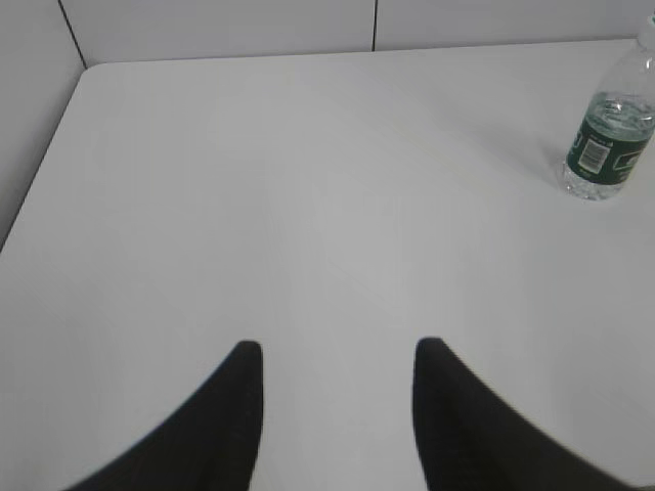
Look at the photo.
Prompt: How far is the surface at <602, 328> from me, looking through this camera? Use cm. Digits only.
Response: 39.6

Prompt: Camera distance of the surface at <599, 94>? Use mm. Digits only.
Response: 461

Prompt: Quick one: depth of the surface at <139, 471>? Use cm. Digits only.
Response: 7.0

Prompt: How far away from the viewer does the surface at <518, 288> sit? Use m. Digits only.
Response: 0.423

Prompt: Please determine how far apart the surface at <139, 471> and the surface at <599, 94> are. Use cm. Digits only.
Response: 50.1

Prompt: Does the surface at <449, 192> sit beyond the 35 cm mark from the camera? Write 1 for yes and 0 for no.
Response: 1

